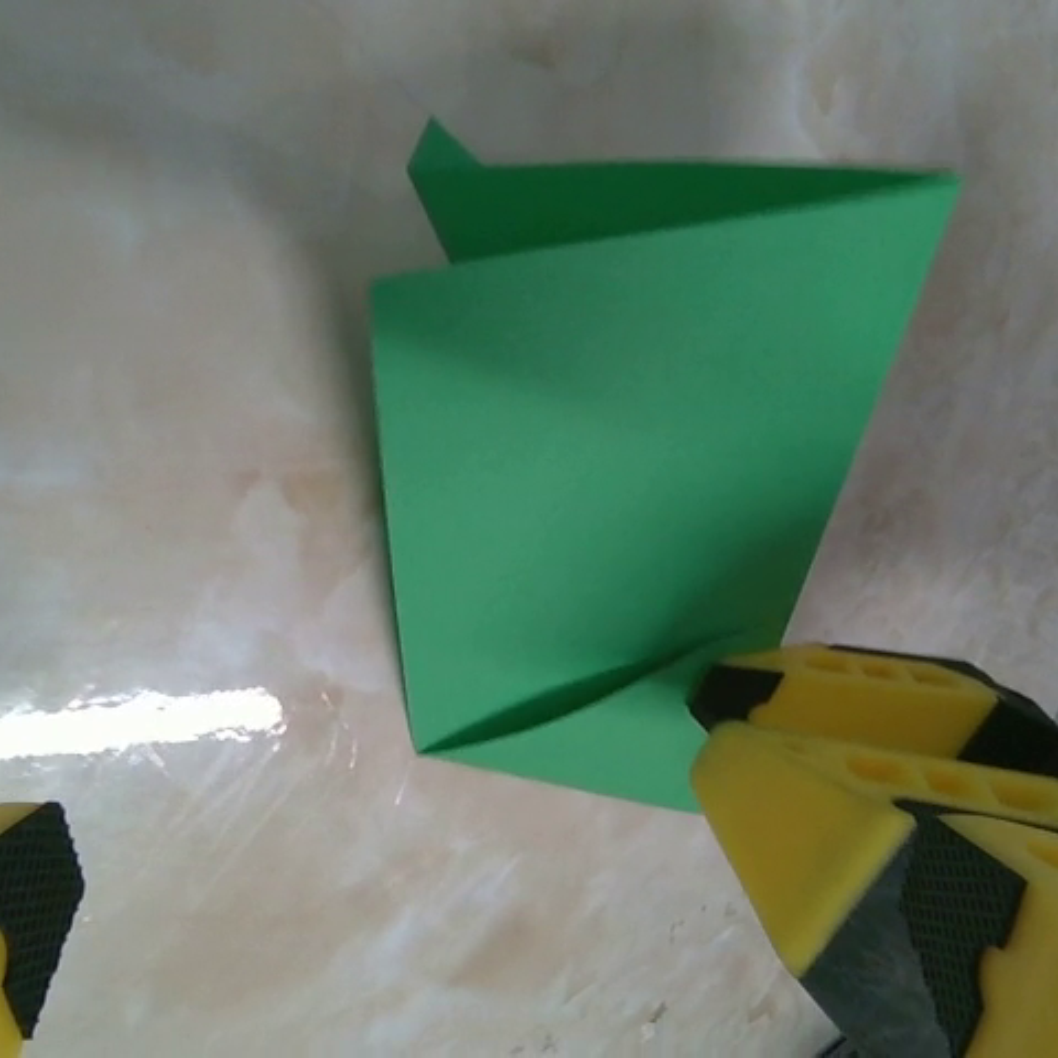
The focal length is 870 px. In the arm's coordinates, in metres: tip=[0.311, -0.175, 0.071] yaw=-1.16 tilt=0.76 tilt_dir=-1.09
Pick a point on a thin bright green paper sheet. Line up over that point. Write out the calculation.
Thin bright green paper sheet: pixel (627, 391)
Going straight down, the gripper lands at: (233, 654)
Error right in the picture ≈ 0.055 m
Error up in the picture ≈ 0.037 m
Picture right, in the arm's axes = (cos(yaw), sin(yaw)) = (cos(-1.16), sin(-1.16)) = (0.399, -0.917)
Picture up, in the arm's axes = (-sin(yaw), cos(yaw)) = (0.917, 0.399)
Move = error right × picture right + error up × picture up = 0.055 × (0.399, -0.917) + 0.037 × (0.917, 0.399) = (0.056, -0.036) m
New position = tip + move = (0.311, -0.175) + (0.056, -0.036) = (0.367, -0.211) m
Length of the move = √(0.056² + (-0.036)²) = 0.067 m
Already lined up (within 0.02 m)? 0.067 ≥ 0.02, so no
